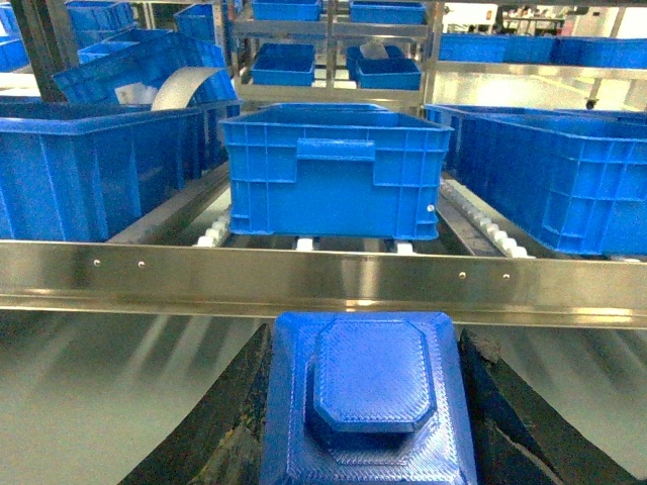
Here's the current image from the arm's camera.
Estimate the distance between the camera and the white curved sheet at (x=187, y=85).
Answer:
The distance between the lens and the white curved sheet at (x=187, y=85) is 859 mm.
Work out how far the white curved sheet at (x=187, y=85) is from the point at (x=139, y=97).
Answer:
As the crow flies, the white curved sheet at (x=187, y=85) to the point at (x=139, y=97) is 152 mm.
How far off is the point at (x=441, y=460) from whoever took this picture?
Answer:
The photo places the point at (x=441, y=460) at a depth of 67 mm.
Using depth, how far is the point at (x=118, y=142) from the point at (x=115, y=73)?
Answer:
The straight-line distance between the point at (x=118, y=142) and the point at (x=115, y=73) is 479 mm.
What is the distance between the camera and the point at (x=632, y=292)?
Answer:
The point at (x=632, y=292) appears at a camera distance of 538 mm.
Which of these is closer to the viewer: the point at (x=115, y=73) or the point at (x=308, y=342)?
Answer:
The point at (x=115, y=73) and the point at (x=308, y=342) differ in depth, and the closer of them is the point at (x=308, y=342).
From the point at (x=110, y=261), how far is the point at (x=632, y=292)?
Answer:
Measured in 3D, the distance from the point at (x=110, y=261) to the point at (x=632, y=292) is 681 mm.
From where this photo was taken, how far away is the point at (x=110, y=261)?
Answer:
In camera coordinates, the point at (x=110, y=261) has a depth of 517 mm.
